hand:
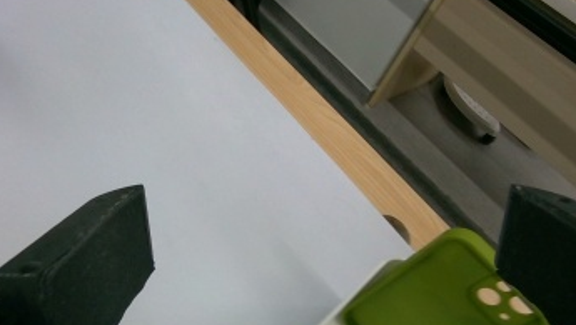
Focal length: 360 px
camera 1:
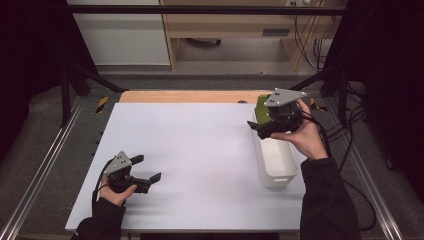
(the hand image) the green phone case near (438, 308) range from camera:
247 mm
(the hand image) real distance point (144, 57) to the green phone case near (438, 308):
413 mm
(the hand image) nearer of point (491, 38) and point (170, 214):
point (170, 214)
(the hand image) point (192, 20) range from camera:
529 mm
